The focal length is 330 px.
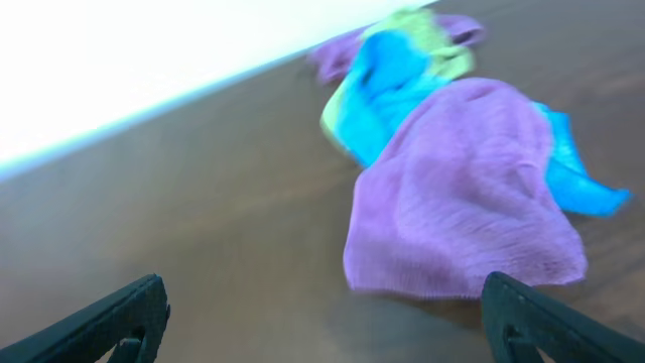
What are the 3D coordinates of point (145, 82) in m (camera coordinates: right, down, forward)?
(-0.321, -0.181, 0.599)

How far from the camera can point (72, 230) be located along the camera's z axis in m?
0.418

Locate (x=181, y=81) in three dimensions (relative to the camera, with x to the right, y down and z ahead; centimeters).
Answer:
(-25.6, -18.4, 60.6)

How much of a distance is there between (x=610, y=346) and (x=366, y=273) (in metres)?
0.196

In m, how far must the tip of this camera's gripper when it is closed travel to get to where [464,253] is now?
0.144

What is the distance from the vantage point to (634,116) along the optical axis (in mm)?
282

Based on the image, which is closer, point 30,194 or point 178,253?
point 178,253

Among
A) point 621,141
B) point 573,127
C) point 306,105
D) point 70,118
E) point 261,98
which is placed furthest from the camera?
point 70,118

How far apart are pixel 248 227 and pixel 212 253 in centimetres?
4.3

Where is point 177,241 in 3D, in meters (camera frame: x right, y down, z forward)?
(-0.151, 0.065, 0.347)

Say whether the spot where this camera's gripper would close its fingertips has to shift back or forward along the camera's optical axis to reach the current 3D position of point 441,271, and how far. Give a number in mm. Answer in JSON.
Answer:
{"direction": "forward", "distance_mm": 122}

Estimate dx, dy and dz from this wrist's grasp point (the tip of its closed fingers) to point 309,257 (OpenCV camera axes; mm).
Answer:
(-8, 32, 189)

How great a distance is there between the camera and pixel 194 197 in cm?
39.0

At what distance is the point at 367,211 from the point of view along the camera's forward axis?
0.278m

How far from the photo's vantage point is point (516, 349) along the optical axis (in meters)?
0.081

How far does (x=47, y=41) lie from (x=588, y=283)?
0.773m

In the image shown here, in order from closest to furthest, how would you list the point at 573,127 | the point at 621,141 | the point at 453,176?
the point at 453,176 < the point at 621,141 < the point at 573,127

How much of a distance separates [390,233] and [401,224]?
0.013m

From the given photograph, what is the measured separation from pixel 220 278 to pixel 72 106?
0.544 meters

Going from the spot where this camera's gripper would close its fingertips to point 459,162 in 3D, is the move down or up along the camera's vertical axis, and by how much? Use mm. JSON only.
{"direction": "up", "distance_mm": 47}

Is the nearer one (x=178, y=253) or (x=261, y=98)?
(x=178, y=253)

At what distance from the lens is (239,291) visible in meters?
0.282

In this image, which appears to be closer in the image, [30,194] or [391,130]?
[391,130]

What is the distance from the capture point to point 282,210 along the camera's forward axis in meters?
0.333

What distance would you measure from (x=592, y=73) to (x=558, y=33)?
0.303 ft

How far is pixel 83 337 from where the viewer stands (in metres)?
0.063

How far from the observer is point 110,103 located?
0.616 metres
